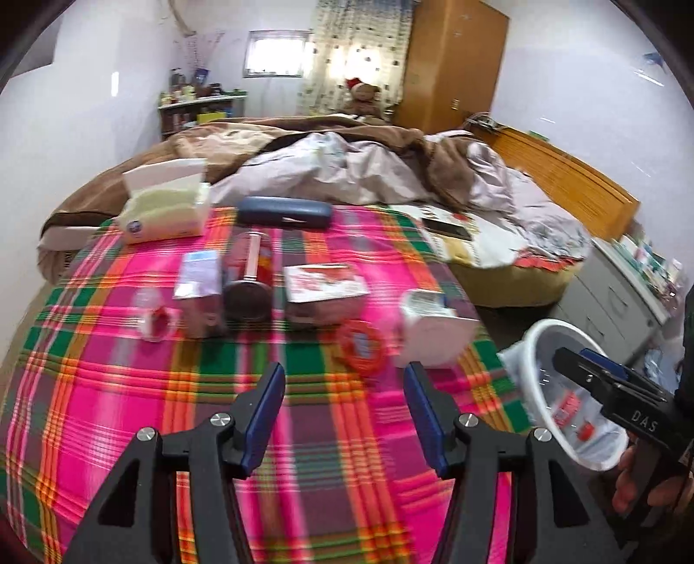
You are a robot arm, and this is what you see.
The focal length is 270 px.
Input: Please give distance of the plaid cloth located at (130, 391) from the spot at pixel (194, 472). Give it in metres. If something is missing from the image, reply "N/A".
Output: About 0.185 meters, straight-line.
